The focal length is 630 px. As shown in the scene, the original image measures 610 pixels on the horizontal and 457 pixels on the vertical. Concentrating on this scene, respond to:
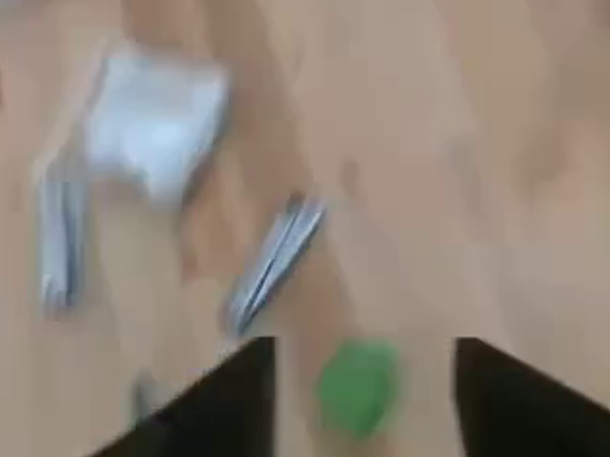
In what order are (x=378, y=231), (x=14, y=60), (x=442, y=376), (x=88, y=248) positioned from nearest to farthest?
1. (x=442, y=376)
2. (x=378, y=231)
3. (x=88, y=248)
4. (x=14, y=60)

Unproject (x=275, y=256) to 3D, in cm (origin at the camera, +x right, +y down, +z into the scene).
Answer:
(-1.5, 1.5, 32.8)

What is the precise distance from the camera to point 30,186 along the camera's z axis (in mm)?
371

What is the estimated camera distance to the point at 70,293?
34.9 cm

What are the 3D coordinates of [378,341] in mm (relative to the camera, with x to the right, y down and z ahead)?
(36, 56, 308)

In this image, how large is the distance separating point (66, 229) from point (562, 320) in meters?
0.268

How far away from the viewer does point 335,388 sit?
0.983ft

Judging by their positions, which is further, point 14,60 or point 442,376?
point 14,60

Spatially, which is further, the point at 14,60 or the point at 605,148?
the point at 14,60

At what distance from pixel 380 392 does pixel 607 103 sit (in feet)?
0.596

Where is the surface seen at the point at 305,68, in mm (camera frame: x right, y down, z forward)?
(0, -88, 353)

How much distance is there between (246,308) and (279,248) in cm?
3.5

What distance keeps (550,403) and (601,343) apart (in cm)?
23.7

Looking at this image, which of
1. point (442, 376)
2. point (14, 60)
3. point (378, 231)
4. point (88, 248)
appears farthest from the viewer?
point (14, 60)

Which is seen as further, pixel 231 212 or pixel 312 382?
pixel 231 212

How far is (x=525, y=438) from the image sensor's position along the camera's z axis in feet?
0.252

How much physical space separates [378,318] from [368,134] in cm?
9.7

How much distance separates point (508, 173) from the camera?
31.6cm

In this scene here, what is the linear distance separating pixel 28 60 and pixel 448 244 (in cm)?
27.9

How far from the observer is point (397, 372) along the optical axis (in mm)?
302

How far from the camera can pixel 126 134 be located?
13.44 inches

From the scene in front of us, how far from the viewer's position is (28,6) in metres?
0.404

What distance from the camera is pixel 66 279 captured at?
0.349 m
